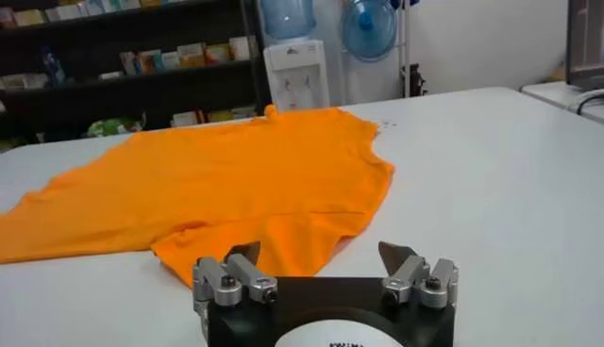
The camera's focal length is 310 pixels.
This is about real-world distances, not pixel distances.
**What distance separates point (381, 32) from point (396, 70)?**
0.50 m

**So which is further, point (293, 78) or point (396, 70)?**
Point (396, 70)

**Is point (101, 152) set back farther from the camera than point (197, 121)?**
No

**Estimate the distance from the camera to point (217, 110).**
1.98 m

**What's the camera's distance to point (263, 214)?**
0.35 m

